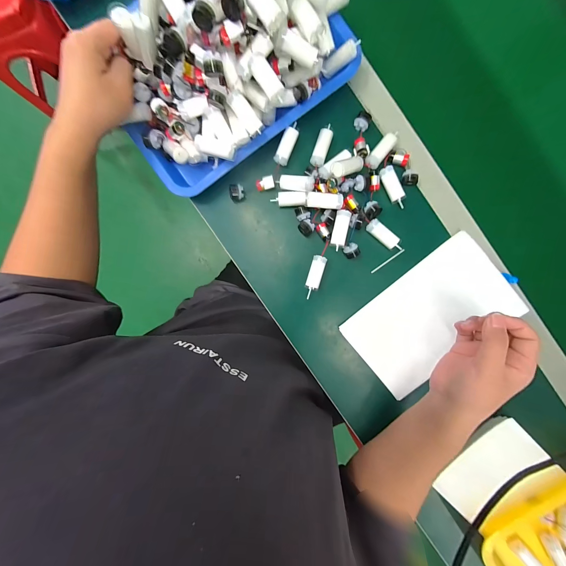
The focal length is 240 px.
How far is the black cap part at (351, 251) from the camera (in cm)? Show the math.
Endpoints: (344, 255), (358, 246)
Real size ≈ 2.5 cm
Apparent size = √((358 − 344)² + (255 − 246)²) = 17 px
Distance from the camera = focal length × real size ÷ apparent size = 240 × 2.5 ÷ 17 = 35.3 cm
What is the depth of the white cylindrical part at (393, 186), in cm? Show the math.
Endpoints: (383, 167), (403, 208)
Real size ≈ 6.6 cm
Apparent size = √((403 − 383)² + (208 − 167)²) = 46 px
Distance from the camera = focal length × real size ÷ apparent size = 240 × 6.6 ÷ 46 = 34.4 cm
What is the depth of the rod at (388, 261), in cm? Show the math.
Endpoints: (371, 273), (404, 249)
Real size ≈ 6.1 cm
Apparent size = √((404 − 371)² + (273 − 249)²) = 41 px
Distance from the camera = focal length × real size ÷ apparent size = 240 × 6.1 ÷ 41 = 35.7 cm
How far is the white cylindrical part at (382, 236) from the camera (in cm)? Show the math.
Endpoints: (369, 222), (398, 247)
Real size ≈ 5.7 cm
Apparent size = √((398 − 369)² + (247 − 222)²) = 38 px
Distance from the camera = focal length × real size ÷ apparent size = 240 × 5.7 ÷ 38 = 36.0 cm
